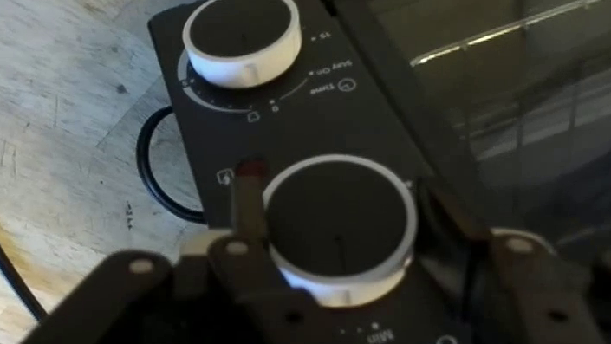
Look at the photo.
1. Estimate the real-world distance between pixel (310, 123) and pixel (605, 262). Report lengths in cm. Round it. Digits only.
10
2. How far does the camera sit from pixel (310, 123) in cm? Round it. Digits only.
20
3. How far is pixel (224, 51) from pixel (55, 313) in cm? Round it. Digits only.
13
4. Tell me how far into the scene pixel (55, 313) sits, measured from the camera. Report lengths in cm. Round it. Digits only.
10
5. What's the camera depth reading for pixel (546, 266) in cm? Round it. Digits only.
12
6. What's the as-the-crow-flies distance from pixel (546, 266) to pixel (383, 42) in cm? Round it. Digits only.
12
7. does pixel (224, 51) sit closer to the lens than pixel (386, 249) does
no
